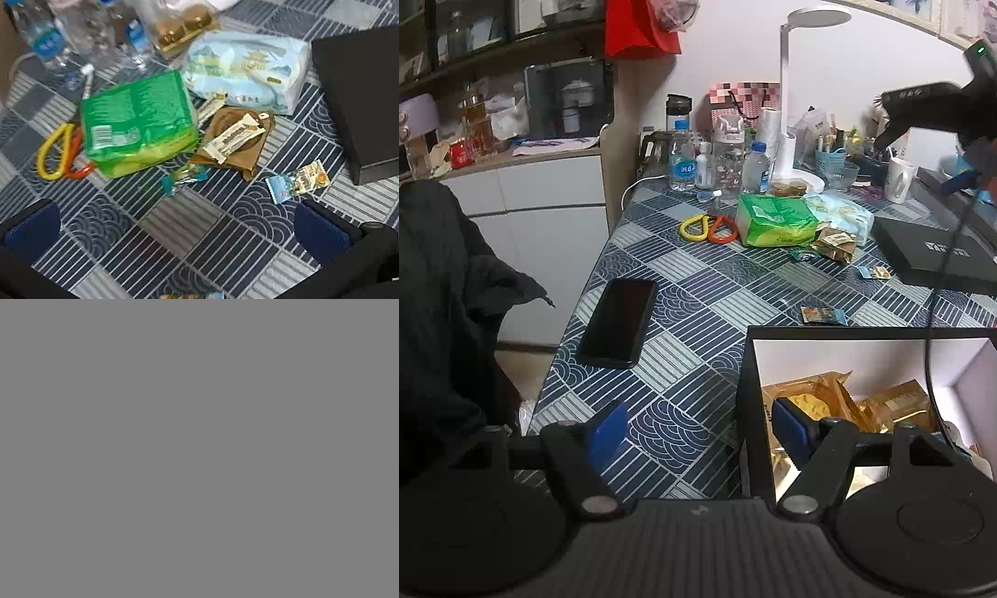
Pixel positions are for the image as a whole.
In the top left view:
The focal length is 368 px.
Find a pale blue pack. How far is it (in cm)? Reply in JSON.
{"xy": [246, 68], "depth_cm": 43.8}
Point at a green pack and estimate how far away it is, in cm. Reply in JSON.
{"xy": [139, 116], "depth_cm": 43.8}
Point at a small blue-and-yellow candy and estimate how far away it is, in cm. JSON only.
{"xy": [298, 181], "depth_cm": 37.3}
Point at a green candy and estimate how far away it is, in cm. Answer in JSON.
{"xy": [185, 176], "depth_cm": 41.5}
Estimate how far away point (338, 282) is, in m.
0.064
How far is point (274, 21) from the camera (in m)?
0.558
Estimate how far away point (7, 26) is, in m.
0.795
